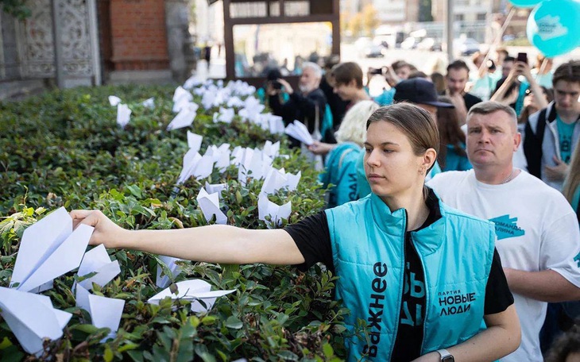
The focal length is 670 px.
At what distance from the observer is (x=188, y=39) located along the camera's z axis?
15594 mm

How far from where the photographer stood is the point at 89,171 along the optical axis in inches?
162

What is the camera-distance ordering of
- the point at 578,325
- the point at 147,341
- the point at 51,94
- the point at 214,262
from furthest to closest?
1. the point at 51,94
2. the point at 578,325
3. the point at 214,262
4. the point at 147,341

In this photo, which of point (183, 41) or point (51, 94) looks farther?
point (183, 41)

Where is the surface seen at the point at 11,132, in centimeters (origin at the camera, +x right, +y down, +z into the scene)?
(-238, -42, 572)

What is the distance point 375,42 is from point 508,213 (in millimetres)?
54275

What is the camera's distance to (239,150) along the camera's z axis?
3.85 metres

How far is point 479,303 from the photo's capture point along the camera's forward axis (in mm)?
2371

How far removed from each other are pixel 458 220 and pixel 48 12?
47.9ft

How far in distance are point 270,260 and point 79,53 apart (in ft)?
44.9

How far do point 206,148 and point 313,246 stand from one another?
283 cm

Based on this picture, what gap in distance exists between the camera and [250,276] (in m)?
2.34

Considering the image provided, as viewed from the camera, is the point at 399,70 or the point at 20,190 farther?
the point at 399,70

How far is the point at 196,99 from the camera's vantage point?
26.1 feet

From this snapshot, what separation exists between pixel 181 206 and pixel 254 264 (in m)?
0.57

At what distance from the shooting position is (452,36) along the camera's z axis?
13.7 m

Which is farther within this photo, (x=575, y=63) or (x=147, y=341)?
(x=575, y=63)

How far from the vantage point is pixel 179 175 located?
3621 mm

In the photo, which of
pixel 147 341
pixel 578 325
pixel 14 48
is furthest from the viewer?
pixel 14 48

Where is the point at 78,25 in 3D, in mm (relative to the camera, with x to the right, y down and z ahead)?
(-4641, -3404, 14695)

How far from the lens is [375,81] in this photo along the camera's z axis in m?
22.5

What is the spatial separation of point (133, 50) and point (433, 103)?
12402mm

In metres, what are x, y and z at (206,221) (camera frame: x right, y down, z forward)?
(-0.35, 0.17, 2.76)
